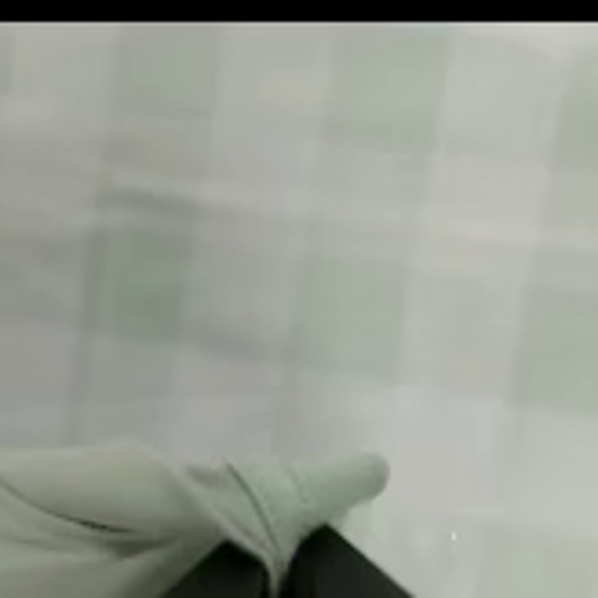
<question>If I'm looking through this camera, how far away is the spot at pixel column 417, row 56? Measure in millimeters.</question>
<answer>306</answer>
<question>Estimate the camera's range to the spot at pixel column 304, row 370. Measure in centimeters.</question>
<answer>30.1</answer>
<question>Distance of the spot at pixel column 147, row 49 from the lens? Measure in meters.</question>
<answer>0.316</answer>
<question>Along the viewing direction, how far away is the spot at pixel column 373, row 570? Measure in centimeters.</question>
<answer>15.5</answer>
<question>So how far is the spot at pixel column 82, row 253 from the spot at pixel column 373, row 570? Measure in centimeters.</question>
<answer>19.7</answer>
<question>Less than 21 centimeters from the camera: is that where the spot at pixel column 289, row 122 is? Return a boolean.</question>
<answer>False</answer>
